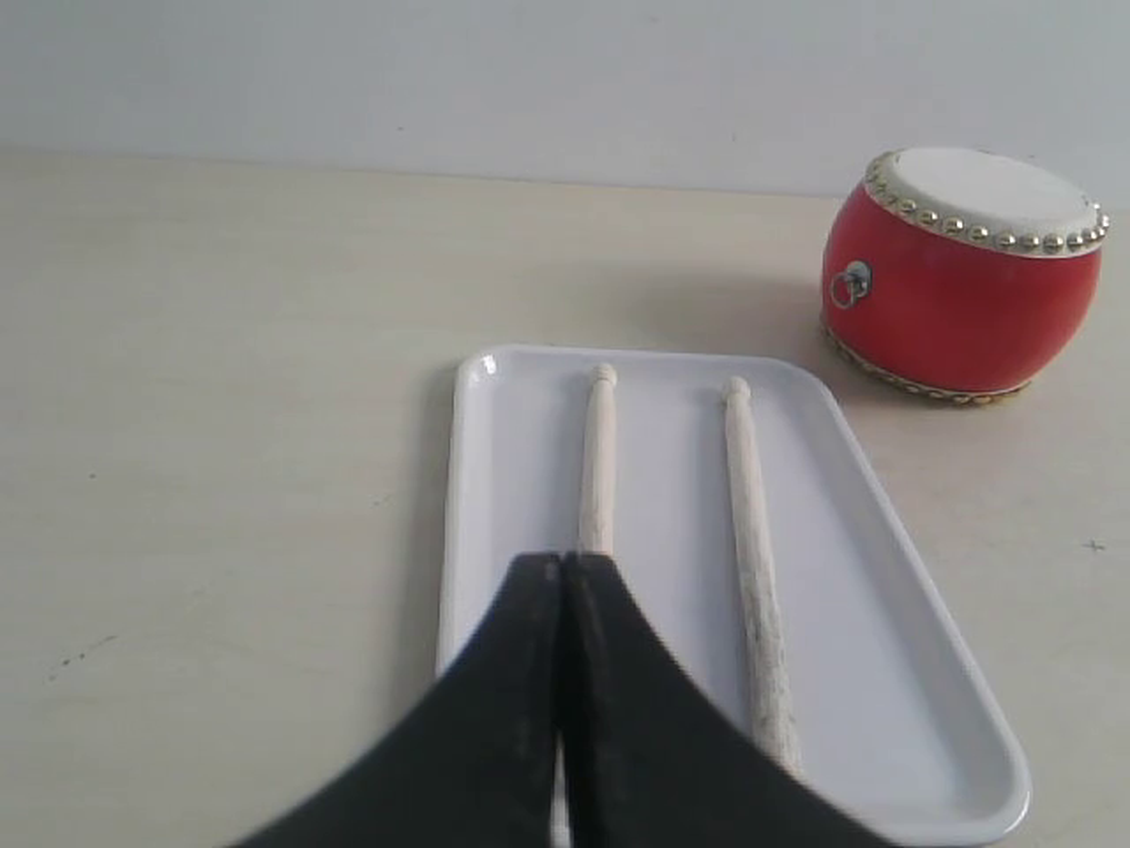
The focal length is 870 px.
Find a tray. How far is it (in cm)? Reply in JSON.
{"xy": [671, 529], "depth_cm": 37.7}
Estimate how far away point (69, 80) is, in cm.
59.1
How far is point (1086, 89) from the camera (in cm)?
67.4
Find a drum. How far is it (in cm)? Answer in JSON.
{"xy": [963, 283], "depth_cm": 42.9}
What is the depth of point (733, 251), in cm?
60.6
